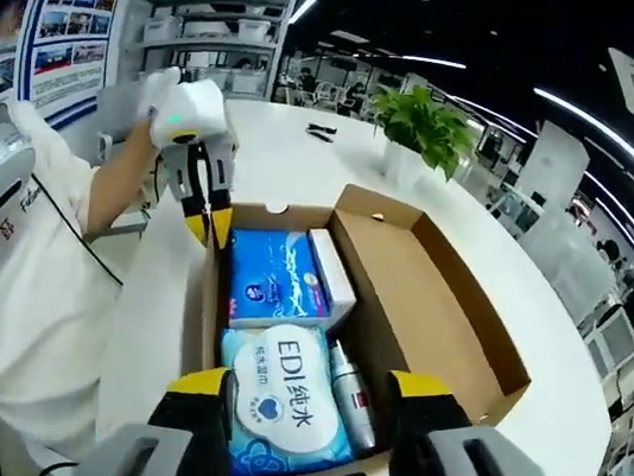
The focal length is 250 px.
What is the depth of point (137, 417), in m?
0.168
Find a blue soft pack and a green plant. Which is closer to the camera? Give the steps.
Blue soft pack: at (276, 286), depth ≈ 24.8 cm
Green plant: at (416, 122), depth ≈ 58.2 cm
Compare the depths: 24.8 < 58.2
Closer to the camera: blue soft pack
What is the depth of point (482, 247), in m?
0.592
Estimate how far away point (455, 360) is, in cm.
20.4
